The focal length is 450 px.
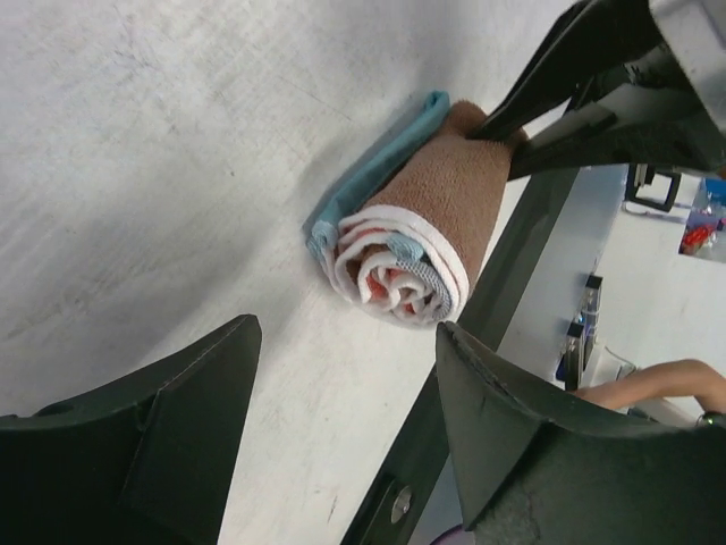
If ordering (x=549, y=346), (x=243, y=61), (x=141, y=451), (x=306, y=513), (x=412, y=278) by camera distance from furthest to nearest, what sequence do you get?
(x=549, y=346) → (x=306, y=513) → (x=412, y=278) → (x=243, y=61) → (x=141, y=451)

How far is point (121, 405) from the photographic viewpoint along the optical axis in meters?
0.076

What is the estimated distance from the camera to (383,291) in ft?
0.651

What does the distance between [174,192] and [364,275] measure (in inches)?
3.20

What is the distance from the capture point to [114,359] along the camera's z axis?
0.139 m

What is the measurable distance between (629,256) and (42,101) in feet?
9.628

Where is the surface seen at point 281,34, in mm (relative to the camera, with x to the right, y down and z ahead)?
(-28, -87, 159)

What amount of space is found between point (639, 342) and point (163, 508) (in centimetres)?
281.6

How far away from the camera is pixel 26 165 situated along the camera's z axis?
0.354ft

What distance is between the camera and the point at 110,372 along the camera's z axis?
13.9 cm

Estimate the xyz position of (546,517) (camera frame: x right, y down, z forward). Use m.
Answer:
(0.027, 0.035, 0.064)

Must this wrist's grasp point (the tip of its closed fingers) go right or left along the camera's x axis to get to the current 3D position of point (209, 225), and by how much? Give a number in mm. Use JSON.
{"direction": "left", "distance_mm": 48}

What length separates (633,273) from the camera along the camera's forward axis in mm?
2516

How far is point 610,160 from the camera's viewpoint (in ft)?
0.608

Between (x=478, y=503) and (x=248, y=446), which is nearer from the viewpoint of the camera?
(x=478, y=503)

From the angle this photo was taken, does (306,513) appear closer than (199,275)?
No

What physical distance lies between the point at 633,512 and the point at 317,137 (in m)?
0.169

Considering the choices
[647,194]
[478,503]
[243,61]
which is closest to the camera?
[478,503]

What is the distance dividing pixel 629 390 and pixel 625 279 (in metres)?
1.862

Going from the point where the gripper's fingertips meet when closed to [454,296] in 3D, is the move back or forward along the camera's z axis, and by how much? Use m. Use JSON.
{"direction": "forward", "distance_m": 0.029}

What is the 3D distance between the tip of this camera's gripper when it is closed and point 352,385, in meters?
0.119

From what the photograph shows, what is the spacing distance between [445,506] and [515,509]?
0.465 metres

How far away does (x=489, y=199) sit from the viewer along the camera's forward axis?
0.679 ft

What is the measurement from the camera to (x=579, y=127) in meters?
0.190

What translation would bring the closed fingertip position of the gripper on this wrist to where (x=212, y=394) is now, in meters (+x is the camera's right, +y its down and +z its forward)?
(-0.031, 0.011, -0.043)

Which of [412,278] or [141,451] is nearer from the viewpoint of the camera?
[141,451]

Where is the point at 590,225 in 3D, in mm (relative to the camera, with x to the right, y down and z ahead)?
(398, -91, 767)
